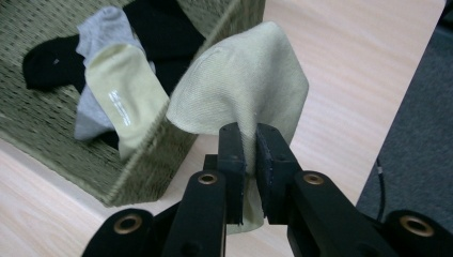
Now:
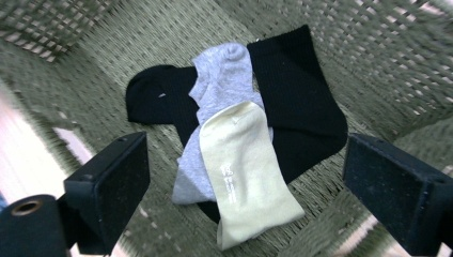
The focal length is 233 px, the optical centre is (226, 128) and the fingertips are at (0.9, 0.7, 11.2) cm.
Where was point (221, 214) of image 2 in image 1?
[119, 135]
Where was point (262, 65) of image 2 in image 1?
[137, 20]
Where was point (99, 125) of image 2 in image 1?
[3, 104]
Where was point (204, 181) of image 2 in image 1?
[101, 115]
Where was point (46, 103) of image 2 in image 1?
out of view
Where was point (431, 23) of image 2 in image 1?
out of view
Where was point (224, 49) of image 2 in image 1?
[101, 12]
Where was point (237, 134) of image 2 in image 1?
[117, 66]
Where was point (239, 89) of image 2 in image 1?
[121, 40]
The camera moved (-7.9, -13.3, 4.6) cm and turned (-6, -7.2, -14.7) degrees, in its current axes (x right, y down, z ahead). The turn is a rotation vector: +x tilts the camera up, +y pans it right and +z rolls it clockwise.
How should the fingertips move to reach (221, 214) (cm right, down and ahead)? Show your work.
In image 1: (119, 135)
Lens distortion: small
With the camera's turn undone = (119, 135) rotated by (6, 7.2, 14.7) degrees = (156, 88)
Shift in y = 88 − 214 = -126 px
Pixels from centre = 88 − 128 = -40 px
Depth = (focal length × move down − pixels from centre × move ahead) ÷ shift = (233 × (-13.3) − (-40) × 4.6) ÷ (-126) = (-3098.9 − (-184)) ÷ (-126) = -2914.9 ÷ (-126) = 23.1 cm
Right of the camera = (x − centre x) × depth ÷ focal length = (221 − 226) × 23.1 ÷ 233 = -0.5 cm
Down from the camera = (y − centre y) × depth ÷ focal length = (214 − 128) × 23.1 ÷ 233 = 8.5 cm
Offset = (right, down, depth) − fingertips = (-0.5, 8.5, 23.1) − (0.9, 0.7, 11.2) = (-1.4, 7.8, 11.9) cm
Is that point where the fingertips would close? no
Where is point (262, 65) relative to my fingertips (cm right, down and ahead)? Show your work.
In image 1: (137, 20)
Lens distortion: small
With the camera's turn undone = (137, 20) rotated by (6, 7.2, 14.7) degrees = (198, -23)
Shift in y = -23 − 65 = -88 px
Pixels from centre = -23 − 128 = -151 px
Depth = (focal length × move down − pixels from centre × move ahead) ÷ shift = (233 × (-13.3) − (-151) × 4.6) ÷ (-88) = (-3098.9 − (-694.6)) ÷ (-88) = -2404.3 ÷ (-88) = 27.3 cm
Right of the camera = (x − centre x) × depth ÷ focal length = (262 − 226) × 27.3 ÷ 233 = 4.2 cm
Down from the camera = (y − centre y) × depth ÷ focal length = (65 − 128) × 27.3 ÷ 233 = -7.4 cm
Offset = (right, down, depth) − fingertips = (4.2, -7.4, 27.3) − (0.9, 0.7, 11.2) = (3.3, -8.1, 16.1) cm
Is that point where the fingertips would close? no
